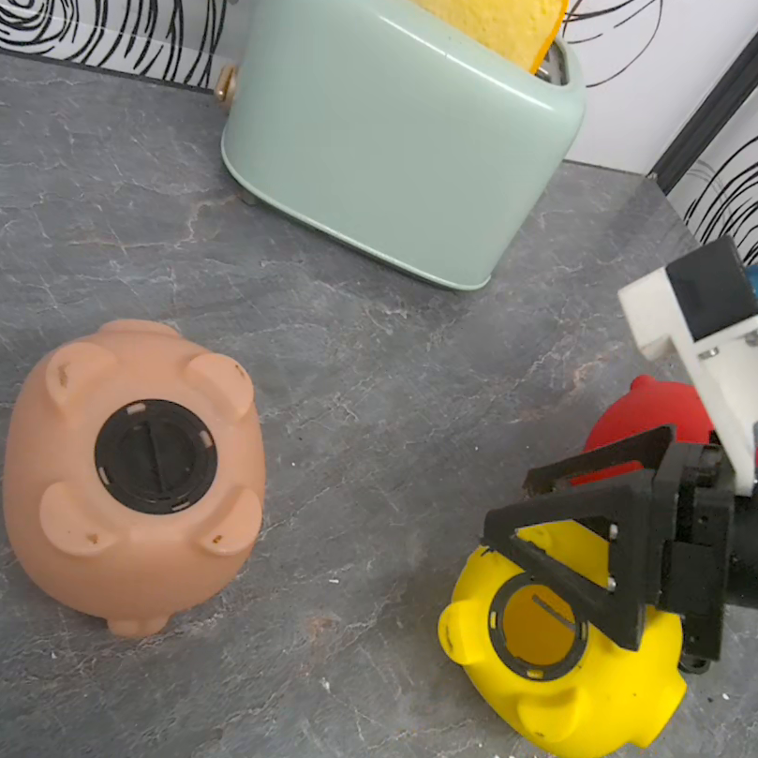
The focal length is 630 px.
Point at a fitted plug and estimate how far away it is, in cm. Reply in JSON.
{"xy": [156, 456], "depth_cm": 24.1}
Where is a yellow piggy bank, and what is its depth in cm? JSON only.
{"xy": [576, 671], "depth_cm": 28.3}
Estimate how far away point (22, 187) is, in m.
0.398
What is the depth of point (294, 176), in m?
0.442
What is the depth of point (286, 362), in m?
0.416
